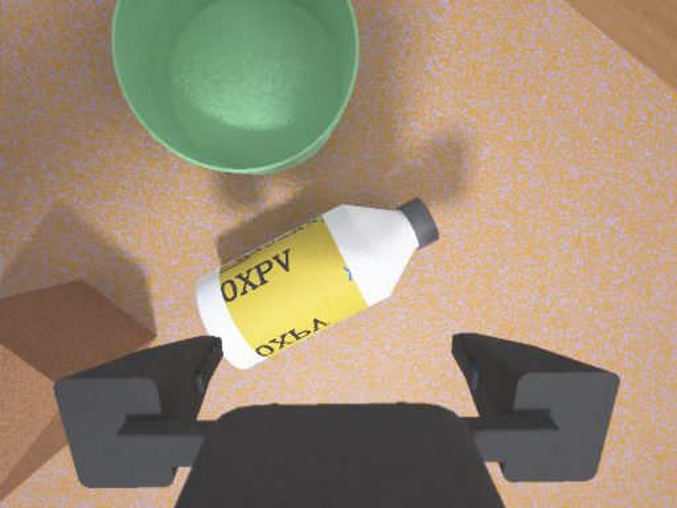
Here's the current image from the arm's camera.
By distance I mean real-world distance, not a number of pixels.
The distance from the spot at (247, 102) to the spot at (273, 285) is 0.129 meters.
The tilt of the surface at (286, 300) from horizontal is 2 deg.
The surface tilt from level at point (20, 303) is 90 deg.
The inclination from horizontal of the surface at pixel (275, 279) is 21 deg.
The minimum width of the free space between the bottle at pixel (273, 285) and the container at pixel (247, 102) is 0.035 meters.
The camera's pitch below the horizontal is 84 deg.
